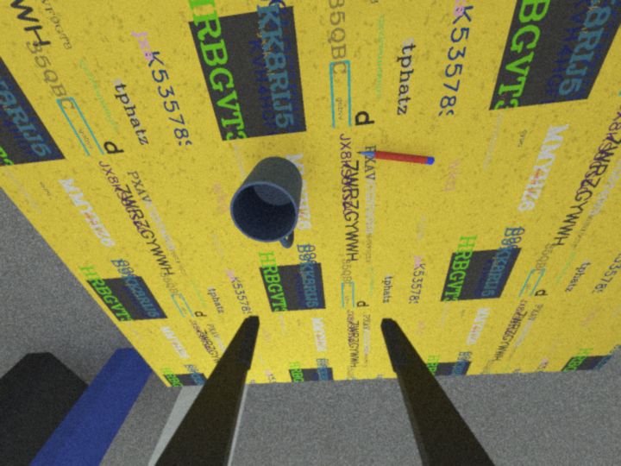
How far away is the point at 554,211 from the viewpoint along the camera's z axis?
1.260ft

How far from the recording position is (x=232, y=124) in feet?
1.060

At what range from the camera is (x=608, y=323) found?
20.63 inches

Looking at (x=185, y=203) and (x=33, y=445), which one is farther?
(x=33, y=445)

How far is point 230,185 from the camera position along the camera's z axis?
36.9 centimetres

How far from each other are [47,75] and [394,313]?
67.4 centimetres

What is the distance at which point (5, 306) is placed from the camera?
1475 millimetres

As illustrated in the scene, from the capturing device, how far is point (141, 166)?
0.356m

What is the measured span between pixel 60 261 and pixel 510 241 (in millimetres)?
1911

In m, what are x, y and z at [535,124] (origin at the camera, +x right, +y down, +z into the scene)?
(0.302, -0.145, 0.317)

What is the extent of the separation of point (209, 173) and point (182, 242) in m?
0.149

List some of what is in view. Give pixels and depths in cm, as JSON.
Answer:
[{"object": "mug", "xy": [269, 203], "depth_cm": 38.0}, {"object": "pen", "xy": [398, 157], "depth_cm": 33.2}]

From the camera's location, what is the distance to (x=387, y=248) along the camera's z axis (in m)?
0.428

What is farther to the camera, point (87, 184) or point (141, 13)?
point (87, 184)

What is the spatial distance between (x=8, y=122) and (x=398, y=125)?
0.536m

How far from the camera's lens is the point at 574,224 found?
0.396 m

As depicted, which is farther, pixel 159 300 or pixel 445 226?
pixel 159 300

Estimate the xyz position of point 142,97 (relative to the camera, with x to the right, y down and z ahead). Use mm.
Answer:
(-218, -177, 307)
